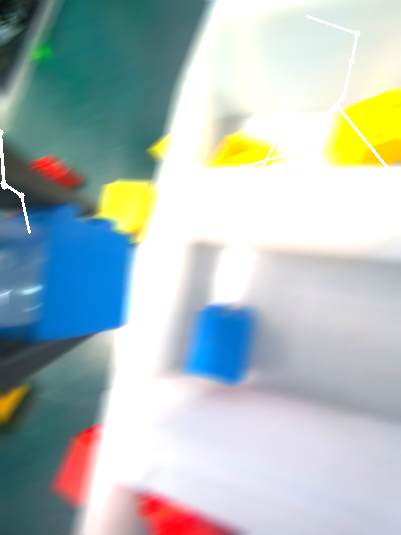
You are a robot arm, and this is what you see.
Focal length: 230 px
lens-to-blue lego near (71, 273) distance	8 centimetres
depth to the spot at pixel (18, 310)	7 centimetres
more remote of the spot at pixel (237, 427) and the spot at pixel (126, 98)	The spot at pixel (126, 98)
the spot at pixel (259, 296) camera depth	17 centimetres
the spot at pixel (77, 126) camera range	26 centimetres
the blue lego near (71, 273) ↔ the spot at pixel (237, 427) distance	11 centimetres
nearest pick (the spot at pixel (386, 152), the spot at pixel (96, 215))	The spot at pixel (96, 215)
